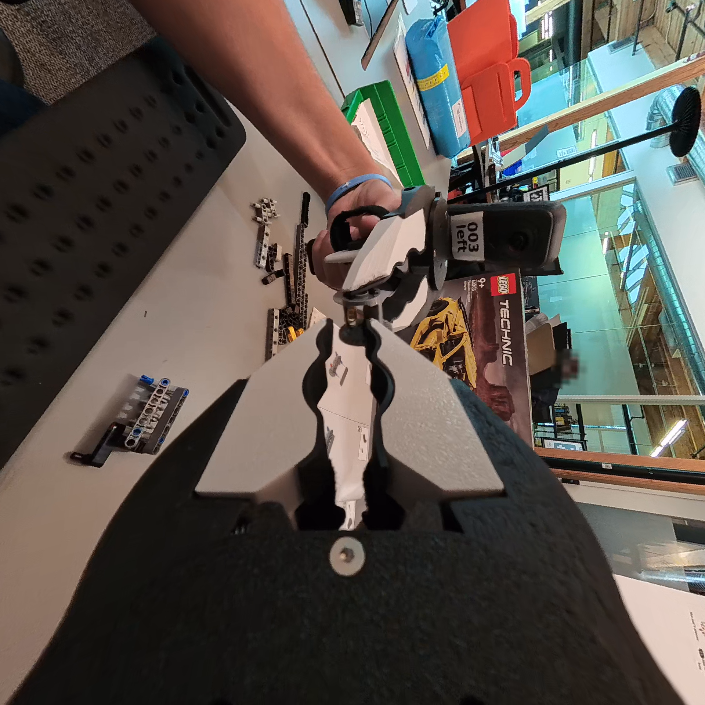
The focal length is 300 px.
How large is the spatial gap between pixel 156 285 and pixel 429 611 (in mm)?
302

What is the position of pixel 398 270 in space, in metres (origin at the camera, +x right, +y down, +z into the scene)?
(0.035, -0.063, 0.227)

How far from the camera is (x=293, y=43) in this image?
24.0 cm

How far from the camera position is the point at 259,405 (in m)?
0.085

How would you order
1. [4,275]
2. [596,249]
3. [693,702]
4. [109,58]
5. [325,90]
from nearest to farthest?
[4,275]
[325,90]
[693,702]
[109,58]
[596,249]

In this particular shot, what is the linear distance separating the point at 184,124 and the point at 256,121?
0.069 m

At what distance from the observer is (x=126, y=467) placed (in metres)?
0.233

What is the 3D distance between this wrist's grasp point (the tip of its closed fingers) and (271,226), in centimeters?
29.5

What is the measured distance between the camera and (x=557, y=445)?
8.305 ft

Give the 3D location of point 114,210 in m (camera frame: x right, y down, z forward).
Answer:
(-0.177, -0.105, 0.220)

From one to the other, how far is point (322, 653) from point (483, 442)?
5.3 cm

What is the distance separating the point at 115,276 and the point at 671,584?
447.5cm

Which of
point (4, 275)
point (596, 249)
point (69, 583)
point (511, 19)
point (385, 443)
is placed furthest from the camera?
point (596, 249)

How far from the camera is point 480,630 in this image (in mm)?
42

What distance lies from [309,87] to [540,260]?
238mm

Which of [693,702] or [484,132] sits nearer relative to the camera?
[693,702]

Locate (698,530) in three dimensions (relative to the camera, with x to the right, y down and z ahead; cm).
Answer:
(320.4, 164.6, 274.2)

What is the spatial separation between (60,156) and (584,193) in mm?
6751

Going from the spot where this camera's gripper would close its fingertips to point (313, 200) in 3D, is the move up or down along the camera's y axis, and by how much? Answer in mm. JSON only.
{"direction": "up", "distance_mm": 224}

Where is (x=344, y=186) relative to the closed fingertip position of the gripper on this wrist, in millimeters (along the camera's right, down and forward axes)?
(-6, -137, 119)

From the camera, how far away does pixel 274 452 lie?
2.81 inches

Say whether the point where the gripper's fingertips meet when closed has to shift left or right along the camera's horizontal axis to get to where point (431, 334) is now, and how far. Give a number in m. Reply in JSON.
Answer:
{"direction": "right", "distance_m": 0.153}

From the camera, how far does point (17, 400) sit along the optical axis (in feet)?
0.568

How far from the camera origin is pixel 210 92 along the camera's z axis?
297 millimetres

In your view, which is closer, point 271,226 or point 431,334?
point 271,226

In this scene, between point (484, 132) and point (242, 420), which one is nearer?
point (242, 420)

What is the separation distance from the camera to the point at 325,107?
259mm
